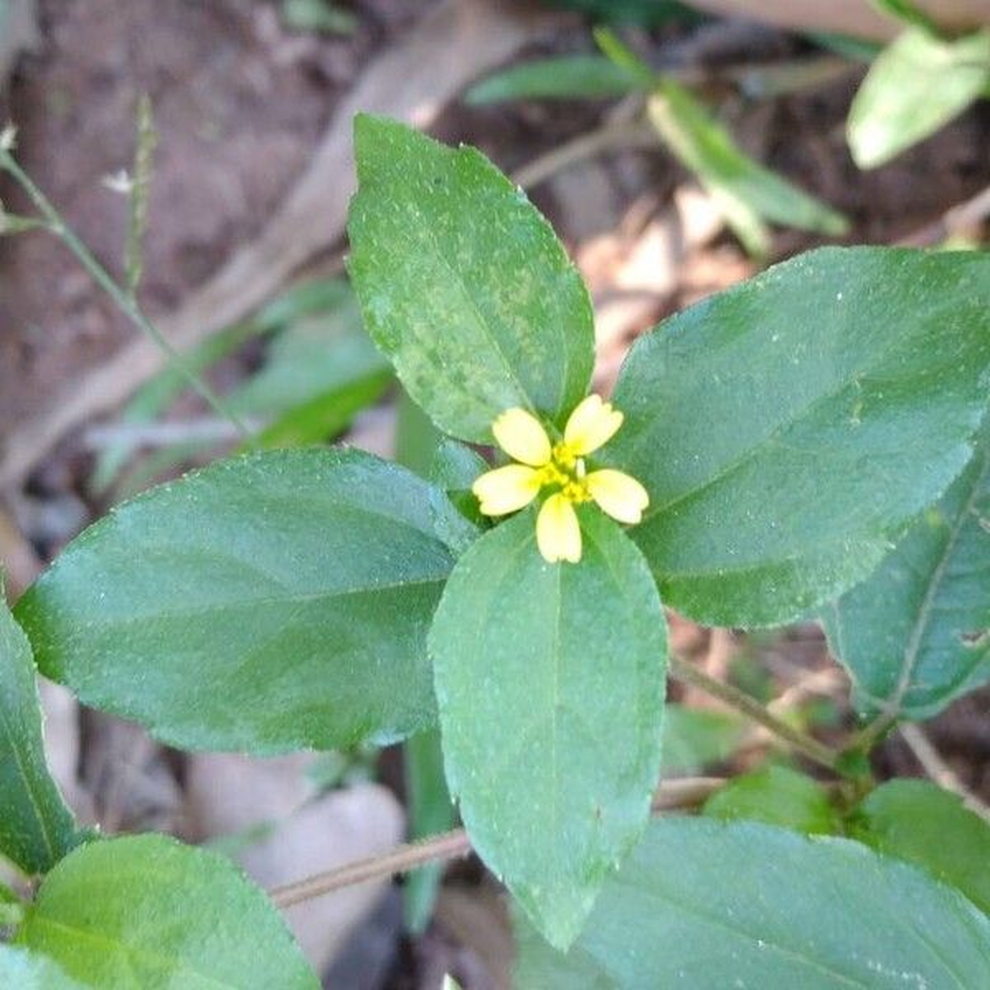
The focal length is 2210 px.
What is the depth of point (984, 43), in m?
0.293
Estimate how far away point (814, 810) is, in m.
0.235
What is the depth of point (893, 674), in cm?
24.4
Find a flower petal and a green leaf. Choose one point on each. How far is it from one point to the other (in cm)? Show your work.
Flower petal: pixel (558, 530), depth ≈ 19.4 cm
Green leaf: pixel (256, 603), depth ≈ 20.8 cm
Gap across the image ≈ 2.9 cm
Depth gap = 20.8 - 19.4 = 1.4 cm
Distance = √(gap across the image² + depth gap²) = √(2.9² + 1.4²) = 3.2 cm
